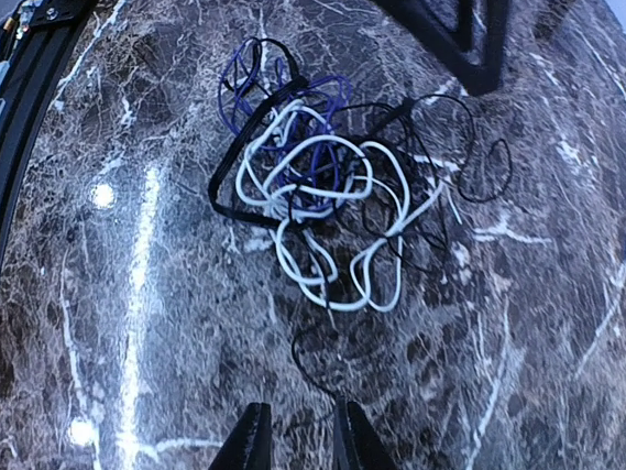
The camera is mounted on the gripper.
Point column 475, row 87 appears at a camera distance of 6.0 inches.
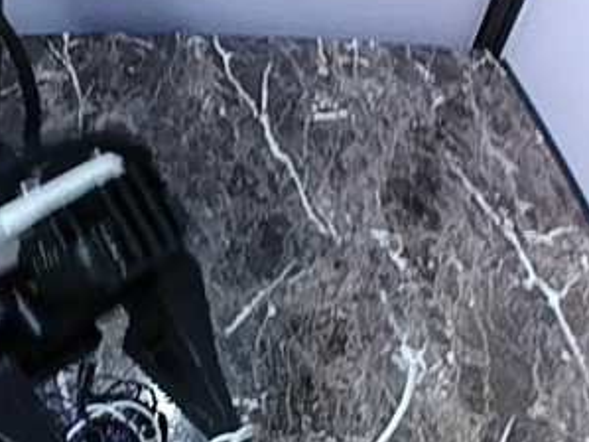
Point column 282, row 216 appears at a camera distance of 22.3 inches.
